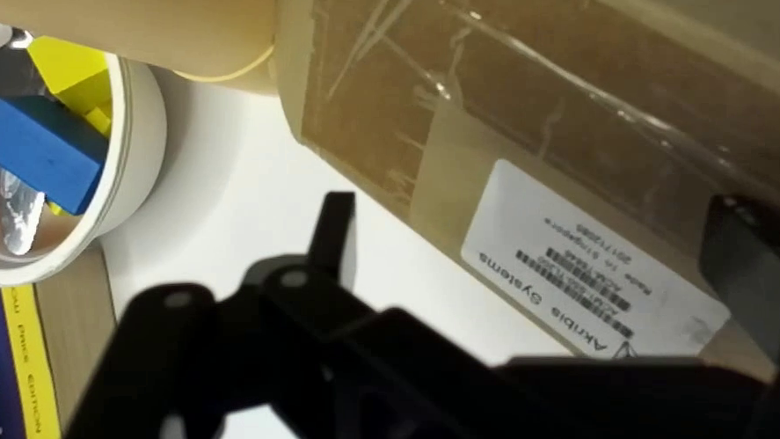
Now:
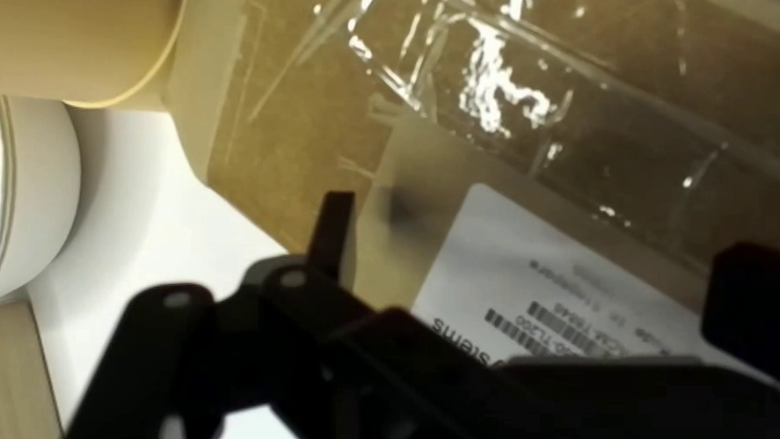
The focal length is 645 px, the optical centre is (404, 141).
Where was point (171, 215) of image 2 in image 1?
[247, 180]
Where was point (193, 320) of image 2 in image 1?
on the gripper
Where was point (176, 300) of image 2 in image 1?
on the gripper
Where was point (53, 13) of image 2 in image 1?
out of view
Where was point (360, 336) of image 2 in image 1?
on the gripper
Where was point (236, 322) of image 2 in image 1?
on the gripper
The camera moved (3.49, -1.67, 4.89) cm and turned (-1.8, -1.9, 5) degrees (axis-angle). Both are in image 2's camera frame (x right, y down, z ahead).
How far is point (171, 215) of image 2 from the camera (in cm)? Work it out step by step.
In image 1: (247, 180)
Lens distortion: small
Without the rotation = (247, 180) rotated by (1.8, 1.9, -5) degrees = (273, 172)
Parallax in x = 273 − 171 = 102 px
Pixels from centre = 273 − 404 = -131 px
Depth = (focal length × move right − pixels from centre × move ahead) ÷ parallax = (645 × 3.49 − (-131) × 4.89) ÷ 102 = (2251.05 − (-640.59)) ÷ 102 = 2891.64 ÷ 102 = 28.3 cm
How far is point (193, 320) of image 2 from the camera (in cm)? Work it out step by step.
In image 1: it moves with the camera, so can't triangulate
Depth by eye ≈ 10.2 cm
